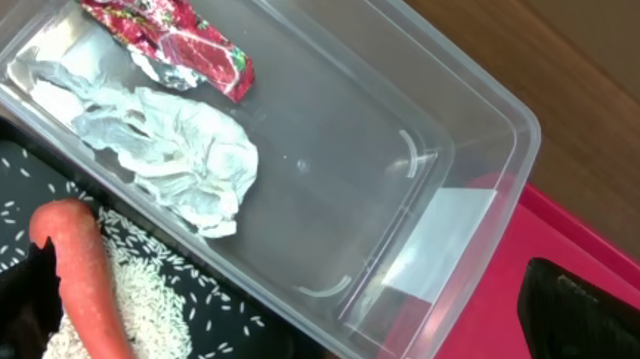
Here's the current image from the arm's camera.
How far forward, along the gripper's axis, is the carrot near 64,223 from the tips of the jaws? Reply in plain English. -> The forward offset of the carrot near 64,223 from the gripper's fingertips along the gripper's axis is 0.154 m.
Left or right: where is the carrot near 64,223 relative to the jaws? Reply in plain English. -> The carrot near 64,223 is positioned to the gripper's left.
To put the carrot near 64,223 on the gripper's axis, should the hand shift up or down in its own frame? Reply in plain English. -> For pointing at the carrot near 64,223, the required vertical shift in the end effector's frame is down.
